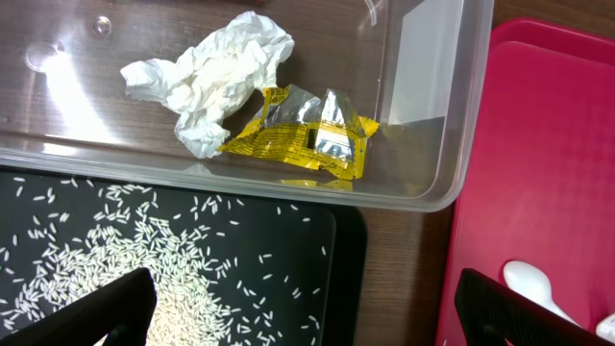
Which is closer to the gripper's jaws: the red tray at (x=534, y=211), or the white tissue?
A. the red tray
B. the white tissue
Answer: B
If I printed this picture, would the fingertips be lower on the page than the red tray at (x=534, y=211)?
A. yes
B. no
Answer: A
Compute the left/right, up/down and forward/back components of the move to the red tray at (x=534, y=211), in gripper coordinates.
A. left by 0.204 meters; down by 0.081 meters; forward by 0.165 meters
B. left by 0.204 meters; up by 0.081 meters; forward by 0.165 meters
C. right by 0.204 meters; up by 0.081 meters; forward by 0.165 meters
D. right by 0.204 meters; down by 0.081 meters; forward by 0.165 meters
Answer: D
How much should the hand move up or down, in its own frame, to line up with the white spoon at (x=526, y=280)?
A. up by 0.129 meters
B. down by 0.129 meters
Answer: B
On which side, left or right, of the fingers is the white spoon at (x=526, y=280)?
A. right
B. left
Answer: A
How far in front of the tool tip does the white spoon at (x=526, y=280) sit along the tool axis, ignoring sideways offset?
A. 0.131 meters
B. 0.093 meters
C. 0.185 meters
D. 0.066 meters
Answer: A
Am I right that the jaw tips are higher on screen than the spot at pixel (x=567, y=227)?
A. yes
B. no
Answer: B
